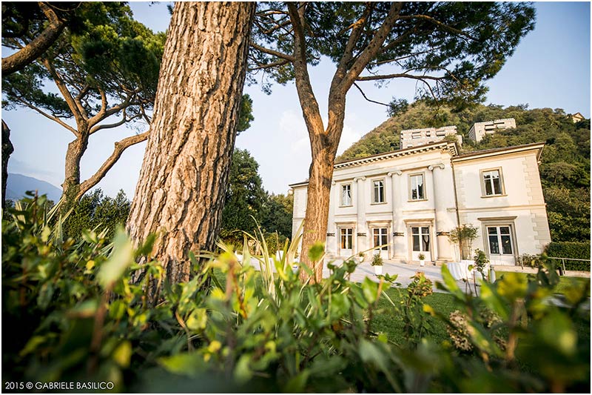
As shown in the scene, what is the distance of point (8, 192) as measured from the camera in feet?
15.9

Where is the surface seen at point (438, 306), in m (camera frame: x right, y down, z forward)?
(2.41, 1.84, 4.05)

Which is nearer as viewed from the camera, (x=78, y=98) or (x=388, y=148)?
(x=78, y=98)

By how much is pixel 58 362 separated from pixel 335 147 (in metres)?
3.70

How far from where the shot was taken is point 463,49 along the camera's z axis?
15.4 ft

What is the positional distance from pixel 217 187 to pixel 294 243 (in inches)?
18.7

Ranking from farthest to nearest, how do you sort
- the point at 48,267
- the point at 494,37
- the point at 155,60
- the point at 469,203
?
the point at 469,203 → the point at 155,60 → the point at 494,37 → the point at 48,267

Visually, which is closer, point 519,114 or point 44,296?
point 44,296

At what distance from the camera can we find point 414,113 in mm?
38375

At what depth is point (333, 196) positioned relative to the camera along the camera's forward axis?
18109 millimetres

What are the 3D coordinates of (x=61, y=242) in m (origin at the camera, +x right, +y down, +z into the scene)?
(-0.99, 0.19, 1.01)

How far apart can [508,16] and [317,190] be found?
4.51 meters

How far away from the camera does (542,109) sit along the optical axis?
97.8 feet

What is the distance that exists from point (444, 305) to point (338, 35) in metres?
5.46

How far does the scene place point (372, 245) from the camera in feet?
51.0

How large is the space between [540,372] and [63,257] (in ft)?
2.65

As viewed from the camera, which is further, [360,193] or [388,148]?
[388,148]

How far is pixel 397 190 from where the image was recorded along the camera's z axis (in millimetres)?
15391

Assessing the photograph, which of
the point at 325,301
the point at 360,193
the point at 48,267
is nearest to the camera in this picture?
the point at 48,267

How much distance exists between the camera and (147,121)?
378 inches

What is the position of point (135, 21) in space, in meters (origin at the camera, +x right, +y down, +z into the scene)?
(-5.12, -5.61, 7.65)

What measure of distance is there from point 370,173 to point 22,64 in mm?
15984

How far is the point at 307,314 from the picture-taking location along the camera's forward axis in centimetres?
104
